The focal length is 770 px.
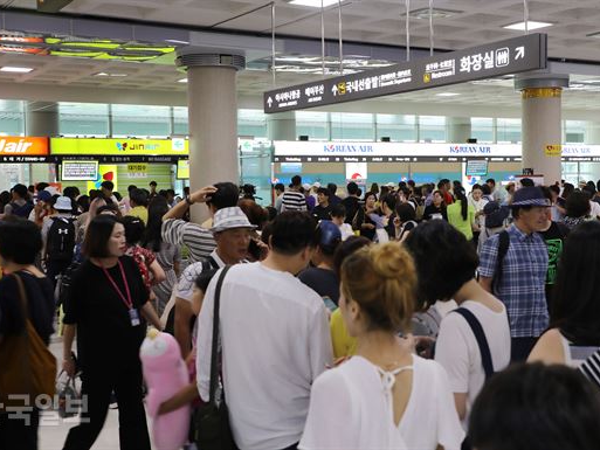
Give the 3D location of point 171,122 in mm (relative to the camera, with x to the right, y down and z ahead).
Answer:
(-3889, -3115, 23352)

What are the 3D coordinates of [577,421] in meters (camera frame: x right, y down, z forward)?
(0.41, 0.29, 1.13)

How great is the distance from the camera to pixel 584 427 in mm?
1136

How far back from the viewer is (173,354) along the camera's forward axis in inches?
120

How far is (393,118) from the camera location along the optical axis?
26.8 metres

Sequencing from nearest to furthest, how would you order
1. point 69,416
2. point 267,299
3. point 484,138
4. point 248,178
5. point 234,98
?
point 267,299
point 69,416
point 234,98
point 248,178
point 484,138

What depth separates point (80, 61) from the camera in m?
15.0

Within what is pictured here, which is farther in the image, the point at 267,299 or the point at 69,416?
the point at 69,416

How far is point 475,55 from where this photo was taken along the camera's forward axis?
25.3ft

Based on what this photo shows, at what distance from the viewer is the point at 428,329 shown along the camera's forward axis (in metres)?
3.13

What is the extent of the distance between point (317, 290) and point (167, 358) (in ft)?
2.88

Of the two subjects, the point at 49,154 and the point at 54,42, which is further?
the point at 49,154

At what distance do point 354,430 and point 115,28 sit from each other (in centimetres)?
1039

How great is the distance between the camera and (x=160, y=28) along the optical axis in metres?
11.8

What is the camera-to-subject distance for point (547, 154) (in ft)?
57.1

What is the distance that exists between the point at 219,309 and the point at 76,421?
3.25m

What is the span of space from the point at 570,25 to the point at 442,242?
10.8 m

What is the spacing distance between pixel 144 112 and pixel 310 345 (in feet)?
68.5

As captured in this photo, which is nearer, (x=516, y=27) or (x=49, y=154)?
(x=516, y=27)

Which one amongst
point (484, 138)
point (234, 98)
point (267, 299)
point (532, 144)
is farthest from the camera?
point (484, 138)

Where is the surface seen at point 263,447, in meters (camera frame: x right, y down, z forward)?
(-0.13, 0.79, 2.74)

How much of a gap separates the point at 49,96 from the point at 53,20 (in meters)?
8.44

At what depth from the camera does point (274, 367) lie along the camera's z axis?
8.89ft
